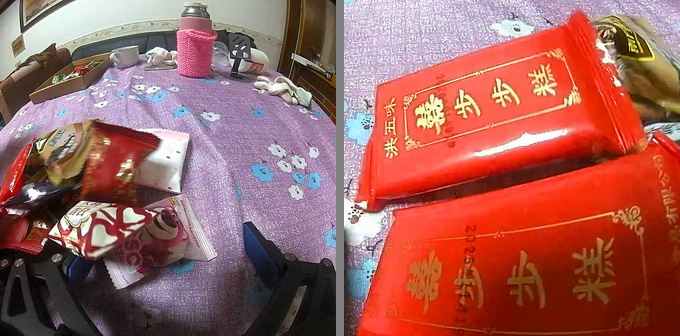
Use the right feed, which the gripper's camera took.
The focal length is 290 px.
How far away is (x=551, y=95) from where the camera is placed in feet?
0.318

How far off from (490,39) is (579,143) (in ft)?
0.357

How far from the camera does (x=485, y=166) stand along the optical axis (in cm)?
9.8

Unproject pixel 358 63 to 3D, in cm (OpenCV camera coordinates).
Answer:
(-8.7, -6.0, 14.3)

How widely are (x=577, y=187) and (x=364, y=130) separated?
0.103 metres

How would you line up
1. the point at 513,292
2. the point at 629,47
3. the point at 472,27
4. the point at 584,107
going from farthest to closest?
1. the point at 472,27
2. the point at 629,47
3. the point at 584,107
4. the point at 513,292

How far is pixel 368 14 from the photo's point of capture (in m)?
0.165

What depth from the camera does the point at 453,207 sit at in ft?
0.303

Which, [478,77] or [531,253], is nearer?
[531,253]

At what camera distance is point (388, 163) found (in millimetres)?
106

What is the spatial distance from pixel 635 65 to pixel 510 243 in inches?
3.52

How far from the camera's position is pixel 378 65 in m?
0.144

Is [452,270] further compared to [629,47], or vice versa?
[629,47]

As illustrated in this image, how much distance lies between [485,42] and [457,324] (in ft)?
0.494

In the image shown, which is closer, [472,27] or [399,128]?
[399,128]

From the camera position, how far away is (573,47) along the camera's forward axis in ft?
0.334

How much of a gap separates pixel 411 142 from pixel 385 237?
40 mm

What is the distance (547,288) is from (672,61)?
4.70 inches

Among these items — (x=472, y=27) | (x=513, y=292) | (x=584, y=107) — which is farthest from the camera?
(x=472, y=27)

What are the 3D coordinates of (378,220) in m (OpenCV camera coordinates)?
(-0.053, 0.023, 0.109)

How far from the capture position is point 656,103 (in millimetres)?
113

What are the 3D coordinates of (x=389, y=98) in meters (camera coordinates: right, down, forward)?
(-0.054, -0.031, 0.119)

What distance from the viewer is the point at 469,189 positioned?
0.381 ft
